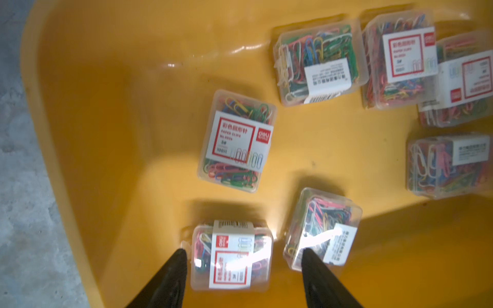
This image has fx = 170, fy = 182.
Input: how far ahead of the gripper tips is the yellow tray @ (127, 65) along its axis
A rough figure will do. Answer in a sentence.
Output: For the fingertips to be even with the yellow tray, the arm must advance 0.09 metres.
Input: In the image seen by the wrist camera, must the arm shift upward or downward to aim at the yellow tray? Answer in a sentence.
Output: Aiming the end effector at the yellow tray requires, in the camera image, a move up.
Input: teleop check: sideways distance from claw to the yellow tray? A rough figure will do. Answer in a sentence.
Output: Relative to the jaws, the side-to-side position of the yellow tray is 0.09 metres to the left.
